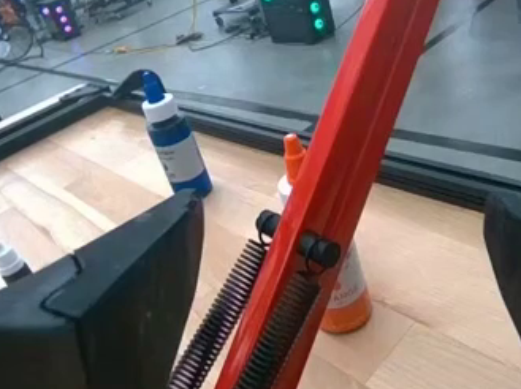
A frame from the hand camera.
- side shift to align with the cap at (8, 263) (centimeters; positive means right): -23.2
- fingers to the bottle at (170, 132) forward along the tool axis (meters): 0.307
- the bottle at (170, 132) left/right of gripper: left
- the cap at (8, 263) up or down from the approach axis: down
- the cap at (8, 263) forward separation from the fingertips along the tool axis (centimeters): 23.0
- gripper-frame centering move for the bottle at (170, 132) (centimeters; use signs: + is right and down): (-12.1, 9.1)
